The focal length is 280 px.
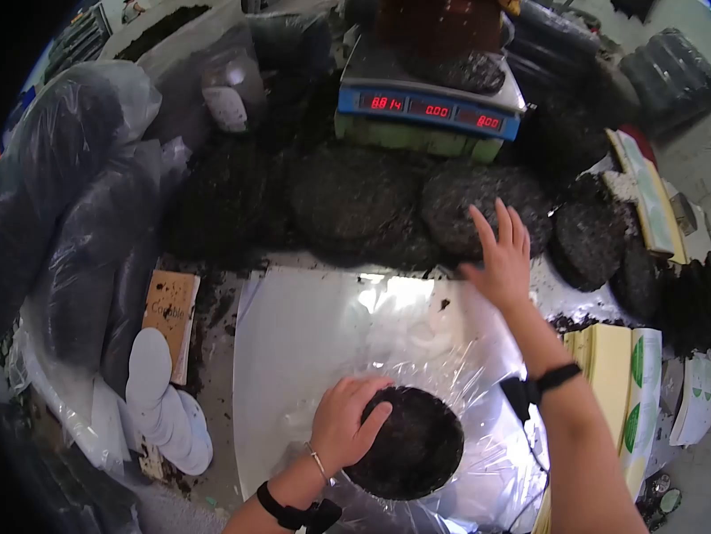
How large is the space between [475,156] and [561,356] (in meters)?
0.443

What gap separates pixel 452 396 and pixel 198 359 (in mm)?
438

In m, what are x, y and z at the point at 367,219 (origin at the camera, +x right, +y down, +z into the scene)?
(0.018, -0.073, 0.416)

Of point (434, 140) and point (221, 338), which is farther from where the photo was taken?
point (434, 140)

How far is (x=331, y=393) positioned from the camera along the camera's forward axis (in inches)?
13.63

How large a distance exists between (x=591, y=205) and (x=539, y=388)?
1.737ft

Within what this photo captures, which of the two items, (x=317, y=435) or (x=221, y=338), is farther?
(x=221, y=338)

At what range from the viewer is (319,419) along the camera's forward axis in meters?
0.319

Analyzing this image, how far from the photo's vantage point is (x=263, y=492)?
0.249 metres

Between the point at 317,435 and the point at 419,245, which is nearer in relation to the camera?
the point at 317,435

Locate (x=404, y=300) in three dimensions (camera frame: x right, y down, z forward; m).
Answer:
(0.080, 0.055, 0.442)

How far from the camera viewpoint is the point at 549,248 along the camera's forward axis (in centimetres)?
45.7

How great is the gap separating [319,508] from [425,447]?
186 millimetres

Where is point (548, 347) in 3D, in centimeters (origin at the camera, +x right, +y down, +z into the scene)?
(24.4, 10.3, 27.7)

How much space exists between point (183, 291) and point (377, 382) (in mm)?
394

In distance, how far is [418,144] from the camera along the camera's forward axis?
54.0 cm

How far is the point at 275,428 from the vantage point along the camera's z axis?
37.2 cm

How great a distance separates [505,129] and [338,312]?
17.61 inches

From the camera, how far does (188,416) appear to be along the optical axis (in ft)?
1.199

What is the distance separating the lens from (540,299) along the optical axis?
1.464ft

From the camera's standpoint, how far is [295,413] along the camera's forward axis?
38.2cm
